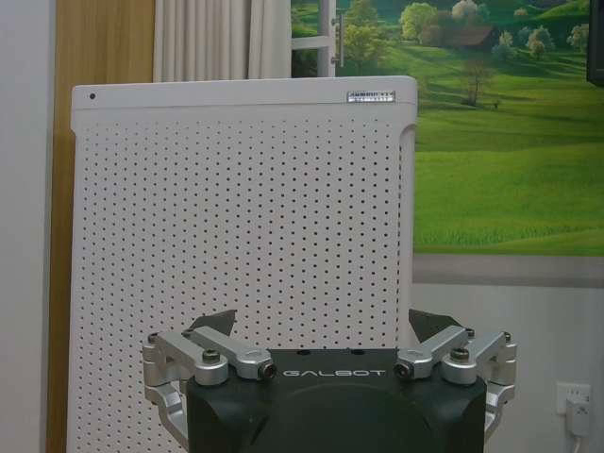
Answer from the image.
Input: Depth estimate for the surface at 302,276, please. (in cm) Format: JSON
Output: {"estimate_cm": 55.3}
Input: what is distance of the surface at 547,393 to the camera
(in cm) Format: JSON
Output: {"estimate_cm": 99.9}
Input: How far is the surface at 518,311 from where the picture was taken? (in cm) Format: JSON
Output: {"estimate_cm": 101.1}
Input: How far away does the surface at 544,235 sit from the point where this was shot? (in cm) Format: JSON
Output: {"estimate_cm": 100.2}
Input: Guess how far the surface at 15,131 is from the lens. (in cm) Format: JSON
Output: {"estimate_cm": 66.3}
Input: Checking: how far is the surface at 117,393 from my camera right now? (in cm) Format: JSON
Output: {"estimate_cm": 58.8}
Input: Need depth of the surface at 526,395 from the camera. (in cm) Format: JSON
Output: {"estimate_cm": 100.8}
